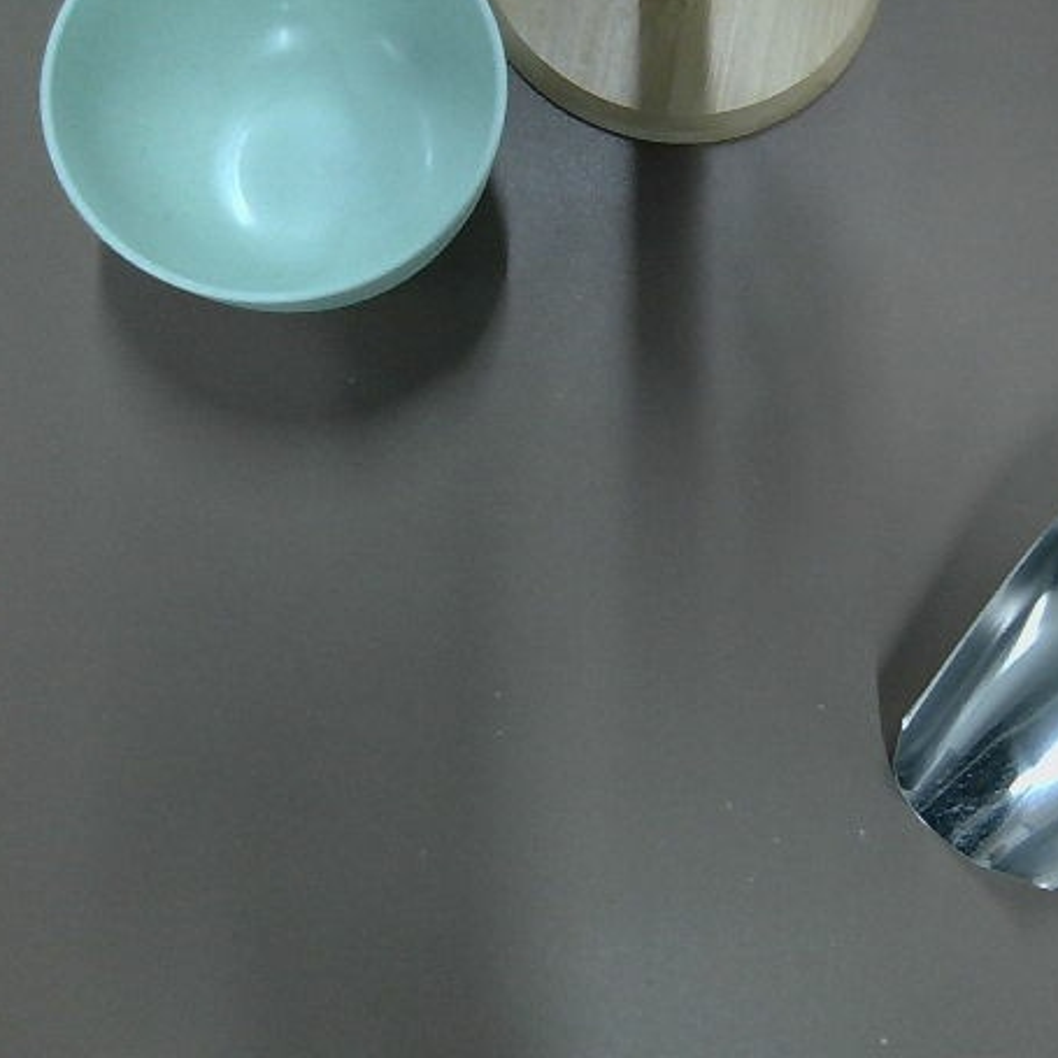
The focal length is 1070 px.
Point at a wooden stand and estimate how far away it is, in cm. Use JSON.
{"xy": [666, 40], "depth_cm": 37.4}
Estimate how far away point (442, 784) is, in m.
0.343
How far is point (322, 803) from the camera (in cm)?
34.0
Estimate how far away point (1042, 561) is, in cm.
33.4
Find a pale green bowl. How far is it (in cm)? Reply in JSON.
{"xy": [273, 115], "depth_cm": 36.1}
